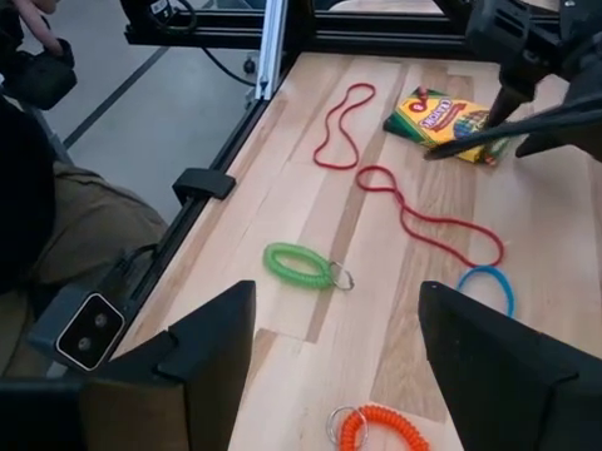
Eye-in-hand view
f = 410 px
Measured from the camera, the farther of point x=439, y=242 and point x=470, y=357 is point x=439, y=242.
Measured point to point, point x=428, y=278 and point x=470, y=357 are 0.23 m apart.
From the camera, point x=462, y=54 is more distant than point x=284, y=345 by 0.19 m.
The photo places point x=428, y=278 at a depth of 0.30 m.
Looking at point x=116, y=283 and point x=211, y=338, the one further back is point x=116, y=283.
